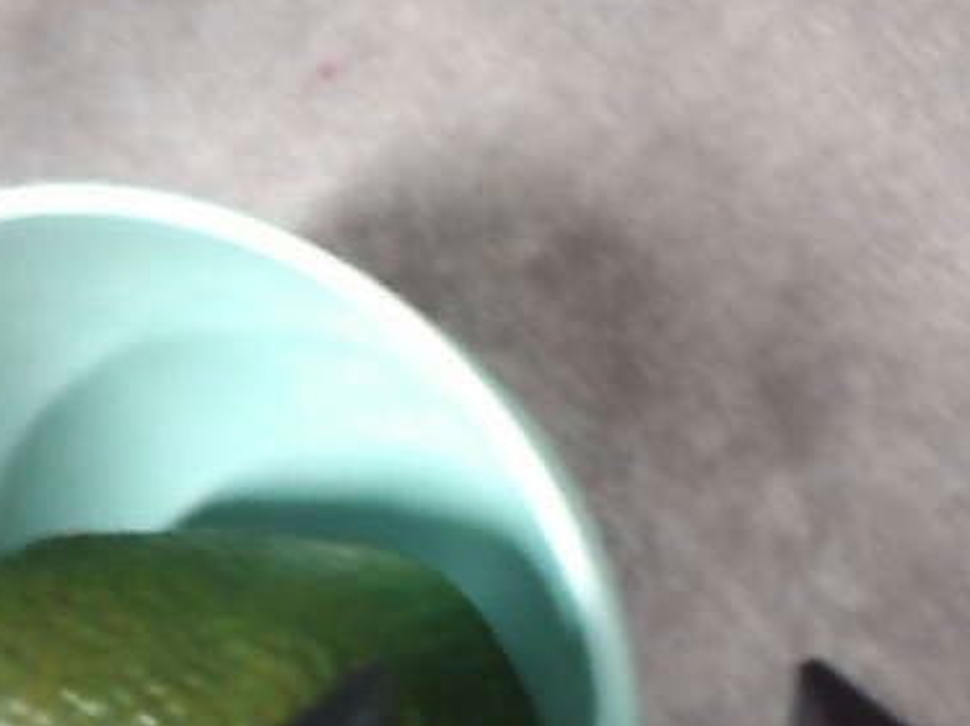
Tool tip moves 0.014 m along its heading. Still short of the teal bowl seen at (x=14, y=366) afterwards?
yes
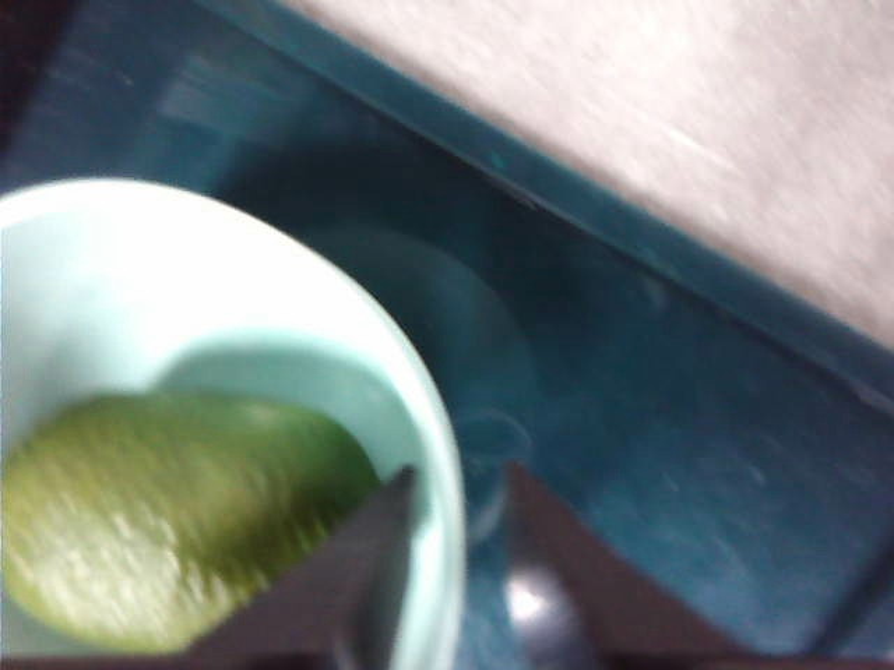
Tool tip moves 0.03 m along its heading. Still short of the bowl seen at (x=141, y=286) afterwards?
no
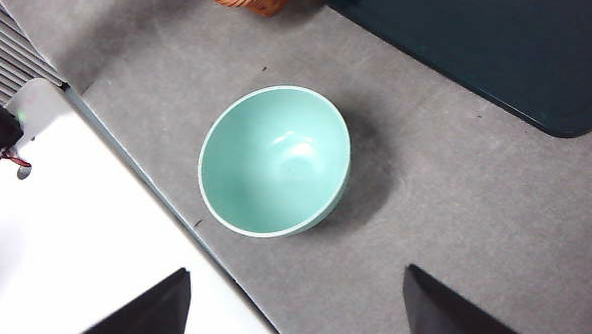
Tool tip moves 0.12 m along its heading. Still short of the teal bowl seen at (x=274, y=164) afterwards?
yes
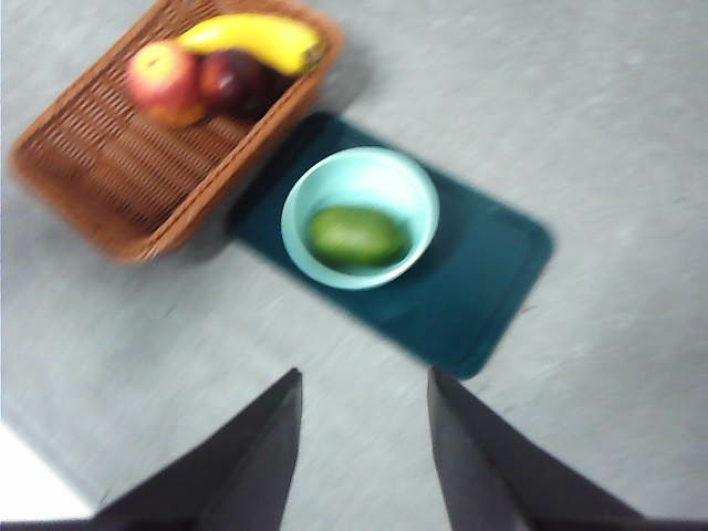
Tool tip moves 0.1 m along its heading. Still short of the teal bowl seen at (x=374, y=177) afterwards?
yes
